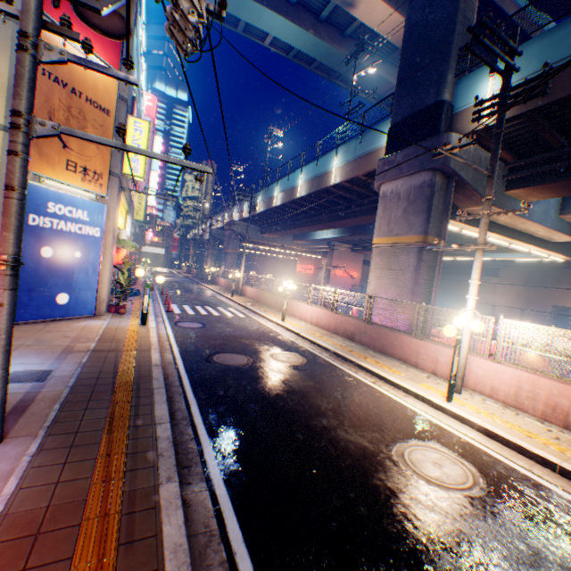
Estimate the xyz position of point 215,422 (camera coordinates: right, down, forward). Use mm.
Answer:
(-1302, 2546, 5309)

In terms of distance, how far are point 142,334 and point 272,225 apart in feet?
98.0

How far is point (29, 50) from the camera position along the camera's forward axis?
3.47 metres

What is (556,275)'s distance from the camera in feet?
134

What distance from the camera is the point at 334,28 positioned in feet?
82.3

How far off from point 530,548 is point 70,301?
42.4 feet

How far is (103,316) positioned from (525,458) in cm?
1373

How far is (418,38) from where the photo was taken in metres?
13.5

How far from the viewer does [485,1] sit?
70.3 feet

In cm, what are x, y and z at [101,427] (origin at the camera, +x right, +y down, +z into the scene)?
(-281, 217, 436)

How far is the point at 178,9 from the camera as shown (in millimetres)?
3920

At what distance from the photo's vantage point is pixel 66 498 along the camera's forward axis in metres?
3.07

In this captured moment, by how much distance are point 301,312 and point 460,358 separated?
1031cm

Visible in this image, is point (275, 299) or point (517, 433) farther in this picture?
point (275, 299)

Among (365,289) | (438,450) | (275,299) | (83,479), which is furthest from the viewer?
(365,289)

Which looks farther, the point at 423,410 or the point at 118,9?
the point at 423,410

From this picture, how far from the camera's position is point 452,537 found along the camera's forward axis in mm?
3469

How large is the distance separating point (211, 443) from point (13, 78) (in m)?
11.3

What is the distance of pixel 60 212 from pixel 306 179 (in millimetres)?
17900

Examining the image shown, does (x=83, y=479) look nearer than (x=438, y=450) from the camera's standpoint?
Yes

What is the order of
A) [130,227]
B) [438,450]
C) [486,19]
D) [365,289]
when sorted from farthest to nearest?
1. [365,289]
2. [130,227]
3. [486,19]
4. [438,450]

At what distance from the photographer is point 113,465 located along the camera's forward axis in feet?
11.9

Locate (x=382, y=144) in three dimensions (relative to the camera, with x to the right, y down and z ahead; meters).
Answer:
(5.42, -7.86, 15.98)
